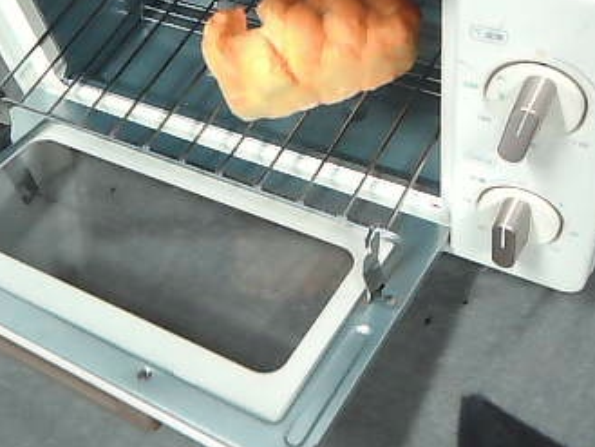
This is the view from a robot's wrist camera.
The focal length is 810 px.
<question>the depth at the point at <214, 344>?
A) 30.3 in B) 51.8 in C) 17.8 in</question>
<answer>C)</answer>
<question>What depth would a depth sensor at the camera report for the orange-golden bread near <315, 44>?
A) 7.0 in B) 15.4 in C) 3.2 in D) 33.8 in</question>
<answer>B)</answer>
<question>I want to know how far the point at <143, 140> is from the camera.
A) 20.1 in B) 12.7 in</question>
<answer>A)</answer>
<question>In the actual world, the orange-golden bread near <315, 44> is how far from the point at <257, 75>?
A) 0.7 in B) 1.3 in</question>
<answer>B)</answer>
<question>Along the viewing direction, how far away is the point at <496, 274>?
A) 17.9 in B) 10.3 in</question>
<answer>A)</answer>
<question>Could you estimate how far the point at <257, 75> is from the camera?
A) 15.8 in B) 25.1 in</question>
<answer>A)</answer>
